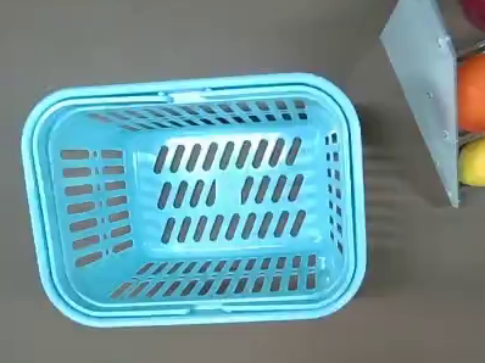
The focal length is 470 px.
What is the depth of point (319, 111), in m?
0.496
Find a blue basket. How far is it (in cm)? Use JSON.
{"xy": [191, 201], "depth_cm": 62.9}
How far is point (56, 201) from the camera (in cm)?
47.0
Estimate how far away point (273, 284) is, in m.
0.523
